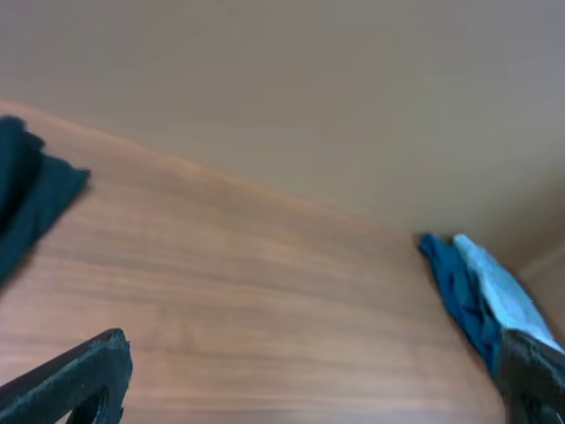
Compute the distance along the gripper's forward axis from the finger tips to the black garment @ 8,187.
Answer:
25.7 centimeters.
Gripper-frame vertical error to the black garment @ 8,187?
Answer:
6.2 centimeters down.
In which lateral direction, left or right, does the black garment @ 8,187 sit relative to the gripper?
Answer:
Left.
